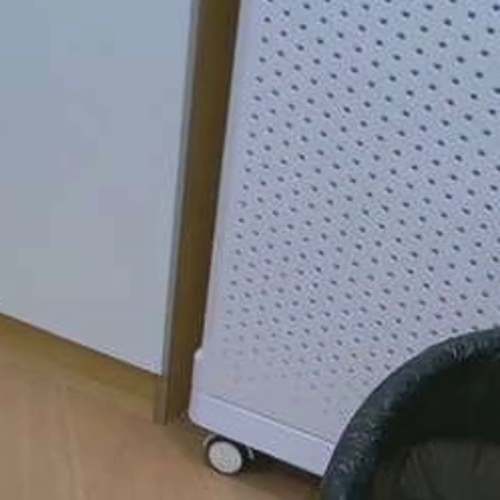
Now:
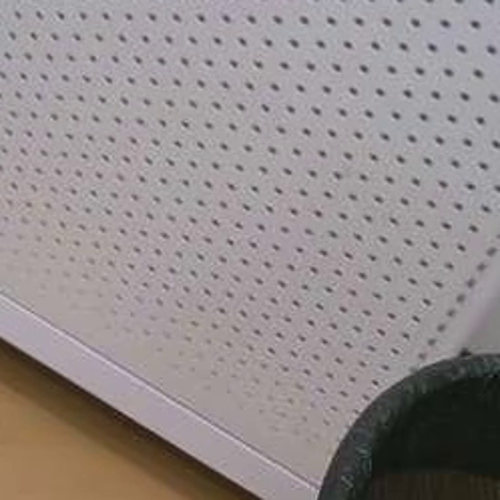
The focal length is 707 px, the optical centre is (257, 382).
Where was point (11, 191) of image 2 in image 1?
[331, 364]
